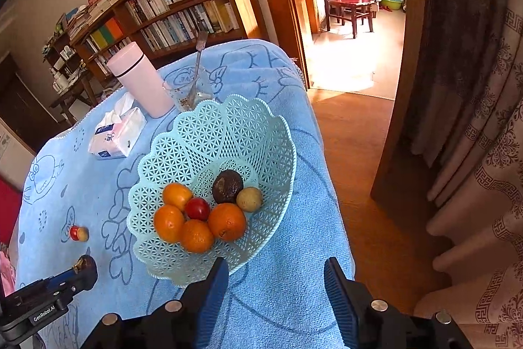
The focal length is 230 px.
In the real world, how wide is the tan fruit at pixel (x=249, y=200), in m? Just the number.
0.026

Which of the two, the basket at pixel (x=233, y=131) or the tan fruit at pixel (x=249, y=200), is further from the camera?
basket

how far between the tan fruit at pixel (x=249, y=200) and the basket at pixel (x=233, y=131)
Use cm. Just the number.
10.0

